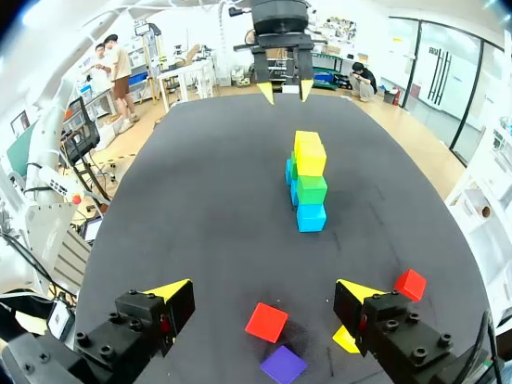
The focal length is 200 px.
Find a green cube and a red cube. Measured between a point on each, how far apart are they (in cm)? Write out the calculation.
Green cube: at (312, 187), depth ≈ 22.3 cm
Red cube: at (266, 323), depth ≈ 15.6 cm
Gap in the image plane ≈ 13.8 cm
Depth gap = 22.3 − 15.6 = 6.7 cm
Distance = √(gap in the image plane² + depth gap²) = √(13.8² + 6.7²) = 15.3 cm
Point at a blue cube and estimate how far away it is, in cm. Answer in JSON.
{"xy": [312, 216], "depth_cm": 23.5}
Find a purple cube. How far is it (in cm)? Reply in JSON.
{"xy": [282, 366], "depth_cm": 12.9}
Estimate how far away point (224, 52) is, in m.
2.748
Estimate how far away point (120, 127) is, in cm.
218.9
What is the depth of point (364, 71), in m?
2.630
